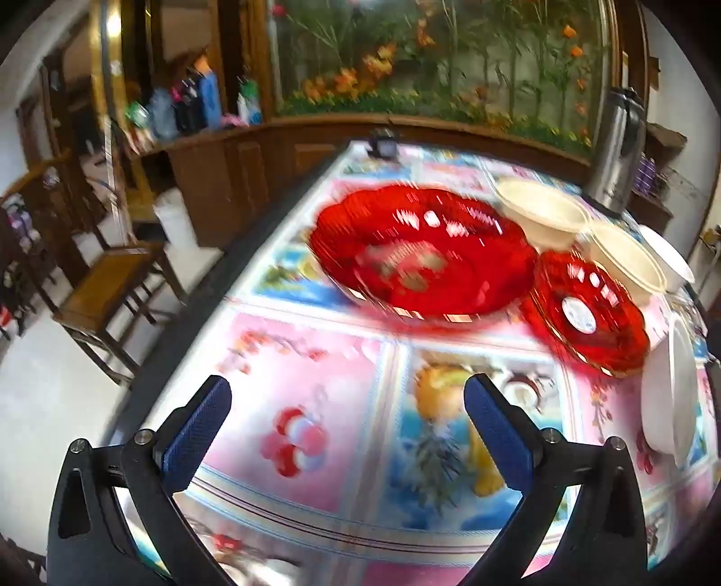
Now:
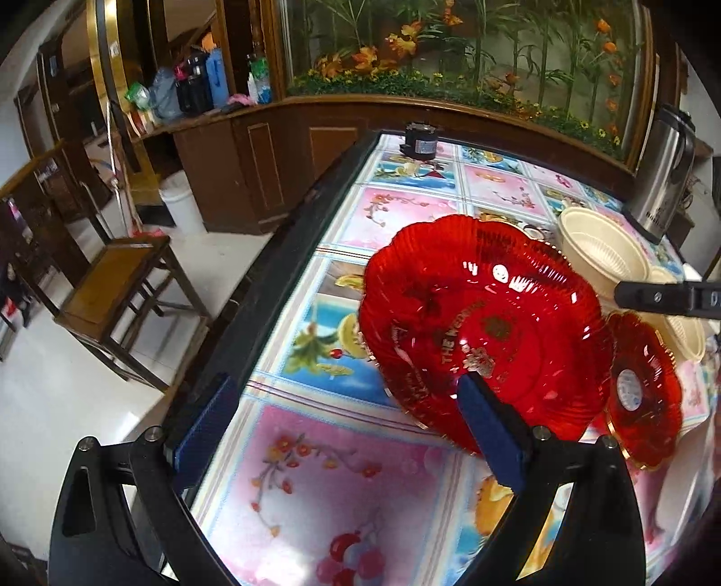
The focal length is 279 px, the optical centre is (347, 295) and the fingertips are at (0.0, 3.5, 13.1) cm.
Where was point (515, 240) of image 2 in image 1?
[447, 197]
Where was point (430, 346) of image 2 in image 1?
[372, 271]
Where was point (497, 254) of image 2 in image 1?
[430, 206]
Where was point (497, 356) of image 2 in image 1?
[431, 279]
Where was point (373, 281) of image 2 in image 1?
[322, 221]
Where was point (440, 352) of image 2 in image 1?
[380, 275]
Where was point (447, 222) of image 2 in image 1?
[388, 189]
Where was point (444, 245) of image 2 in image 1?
[385, 203]
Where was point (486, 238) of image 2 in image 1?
[421, 198]
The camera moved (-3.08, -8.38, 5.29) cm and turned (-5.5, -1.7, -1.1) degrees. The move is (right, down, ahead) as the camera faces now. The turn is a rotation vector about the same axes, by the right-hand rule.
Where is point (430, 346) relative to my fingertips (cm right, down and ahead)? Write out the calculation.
Same point in image 1: (372, 271)
Lens distortion: small
Without the rotation = (372, 271) rotated by (5.5, 1.7, 1.1) degrees = (381, 244)
Parallax in y = 244 - 346 = -102 px
Pixels from centre = 244 - 295 = -51 px
Depth = (focal length · move down - pixels from centre · move ahead) / parallax = (279 · (-8.38) - (-51) · 5.29) / (-102) = (-2338.02 - (-269.79)) / (-102) = -2068.23 / (-102) = 20.3 cm
Right of the camera ≈ 6.4 cm
Down from the camera ≈ 3.9 cm
From the fingertips = (right, down, depth) - fingertips = (6.4, 3.9, 20.3) - (0.0, 3.5, 13.1) = (6.4, 0.4, 7.2) cm
Between the fingers? no
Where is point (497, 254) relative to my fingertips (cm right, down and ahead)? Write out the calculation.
Same point in image 1: (430, 206)
Lens distortion: noticeable, but triangulation still works here
Without the rotation = (430, 206) rotated by (5.5, 1.7, 1.1) degrees = (444, 176)
Parallax in y = 176 - 254 = -78 px
Pixels from centre = 176 - 295 = -119 px
Depth = (focal length · move down - pixels from centre · move ahead) / parallax = (279 · (-8.38) - (-119) · 5.29) / (-78) = (-2338.02 - (-629.51)) / (-78) = -1708.51 / (-78) = 21.9 cm
Right of the camera ≈ 13.4 cm
Down from the camera ≈ -3.7 cm
From the fingertips = (right, down, depth) - fingertips = (13.4, -3.7, 21.9) - (0.0, 3.5, 13.1) = (13.4, -7.2, 8.8) cm
Between the fingers? no
